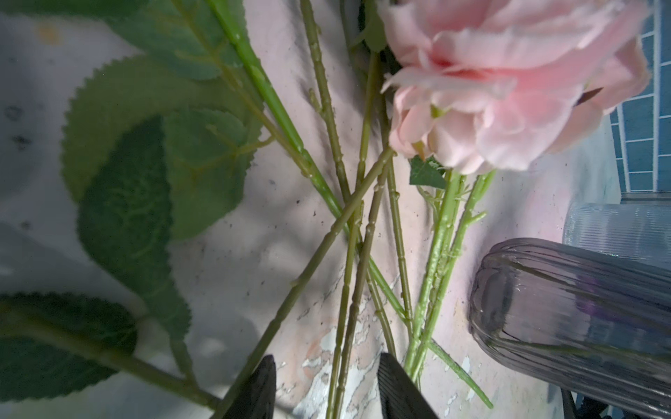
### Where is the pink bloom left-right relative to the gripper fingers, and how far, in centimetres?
4.4 cm right

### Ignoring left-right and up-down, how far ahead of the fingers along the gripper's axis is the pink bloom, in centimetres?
Around 0.9 cm

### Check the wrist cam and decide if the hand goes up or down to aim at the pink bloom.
Up

